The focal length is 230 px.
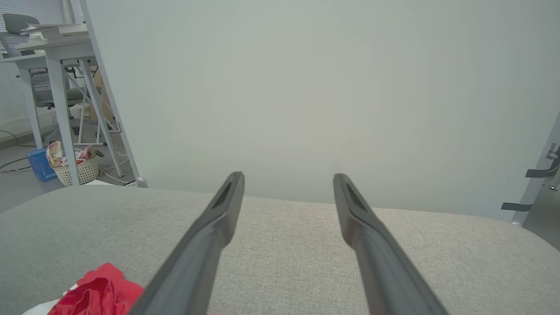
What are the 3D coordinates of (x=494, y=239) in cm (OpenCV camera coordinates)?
(33.6, 12.8, 33.9)

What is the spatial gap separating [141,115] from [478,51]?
0.90m

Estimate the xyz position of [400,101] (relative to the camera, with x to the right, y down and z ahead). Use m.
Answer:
(0.271, -0.126, 0.505)

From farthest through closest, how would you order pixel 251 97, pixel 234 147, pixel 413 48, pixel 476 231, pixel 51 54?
1. pixel 51 54
2. pixel 234 147
3. pixel 251 97
4. pixel 413 48
5. pixel 476 231

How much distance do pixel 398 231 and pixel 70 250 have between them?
0.52m

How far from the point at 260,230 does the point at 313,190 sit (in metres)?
0.31

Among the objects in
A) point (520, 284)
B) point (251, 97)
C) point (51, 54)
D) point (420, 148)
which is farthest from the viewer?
point (51, 54)

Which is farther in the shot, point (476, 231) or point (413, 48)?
point (413, 48)

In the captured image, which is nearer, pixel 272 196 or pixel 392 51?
pixel 392 51

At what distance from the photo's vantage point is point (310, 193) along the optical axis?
0.66 m

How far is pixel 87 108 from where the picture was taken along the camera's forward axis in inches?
89.53

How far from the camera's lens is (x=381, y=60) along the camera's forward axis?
48.5 cm

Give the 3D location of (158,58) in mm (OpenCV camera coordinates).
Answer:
(-347, -284, 637)

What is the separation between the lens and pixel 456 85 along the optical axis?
0.46 metres

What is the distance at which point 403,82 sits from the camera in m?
0.49

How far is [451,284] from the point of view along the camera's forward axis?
26.2cm

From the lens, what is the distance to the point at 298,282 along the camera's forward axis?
27.2cm

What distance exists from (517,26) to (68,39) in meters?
1.32

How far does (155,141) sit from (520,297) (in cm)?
90.0

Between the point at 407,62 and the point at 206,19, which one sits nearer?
the point at 407,62

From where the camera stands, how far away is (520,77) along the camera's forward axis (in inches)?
16.74

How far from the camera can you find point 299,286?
26.7cm

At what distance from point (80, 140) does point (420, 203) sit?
2.86m
